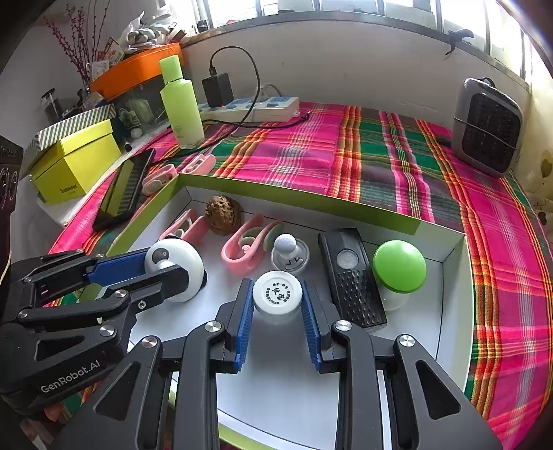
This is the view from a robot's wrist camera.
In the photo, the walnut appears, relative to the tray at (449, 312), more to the left.
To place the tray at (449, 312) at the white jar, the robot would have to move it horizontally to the left in the image.
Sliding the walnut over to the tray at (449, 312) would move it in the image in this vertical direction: down.
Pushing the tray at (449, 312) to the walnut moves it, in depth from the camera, farther
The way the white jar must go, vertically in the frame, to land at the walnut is up.
